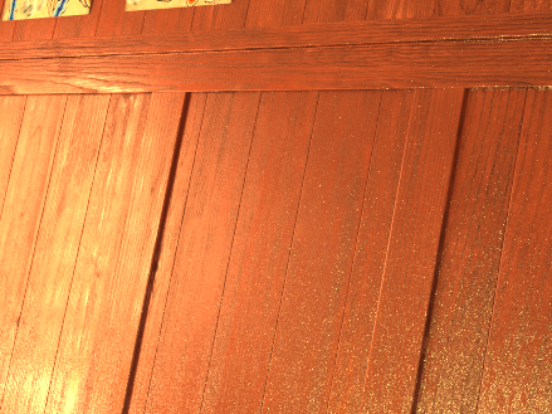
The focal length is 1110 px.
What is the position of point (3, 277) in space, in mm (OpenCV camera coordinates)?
(-716, 188, 3080)

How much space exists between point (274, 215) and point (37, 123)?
943 millimetres

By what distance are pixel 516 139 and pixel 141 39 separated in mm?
1144

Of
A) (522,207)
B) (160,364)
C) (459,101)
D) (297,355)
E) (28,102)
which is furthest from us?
(28,102)

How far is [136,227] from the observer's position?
109 inches

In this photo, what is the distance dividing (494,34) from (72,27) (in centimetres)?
134

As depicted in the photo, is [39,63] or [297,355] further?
[39,63]

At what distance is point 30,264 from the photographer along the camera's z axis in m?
3.01

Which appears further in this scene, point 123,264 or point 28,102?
point 28,102

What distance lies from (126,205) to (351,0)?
79cm

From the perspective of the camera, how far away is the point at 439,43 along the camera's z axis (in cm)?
226

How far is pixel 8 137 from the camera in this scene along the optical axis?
321 centimetres

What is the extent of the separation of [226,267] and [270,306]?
0.55 feet

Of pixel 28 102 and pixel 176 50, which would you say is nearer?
pixel 176 50

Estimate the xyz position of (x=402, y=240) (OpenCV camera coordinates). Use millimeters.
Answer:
(254, 68, 2216)

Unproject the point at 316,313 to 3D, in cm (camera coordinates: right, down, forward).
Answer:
(8, 22, 234)

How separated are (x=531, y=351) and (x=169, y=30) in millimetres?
1302

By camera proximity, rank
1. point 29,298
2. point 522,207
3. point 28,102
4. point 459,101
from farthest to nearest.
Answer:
point 28,102
point 29,298
point 459,101
point 522,207

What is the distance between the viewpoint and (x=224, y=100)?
2666 mm

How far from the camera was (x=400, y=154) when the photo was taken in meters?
2.28

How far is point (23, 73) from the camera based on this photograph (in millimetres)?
3203

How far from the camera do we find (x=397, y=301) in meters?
2.19

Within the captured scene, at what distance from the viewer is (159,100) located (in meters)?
2.81
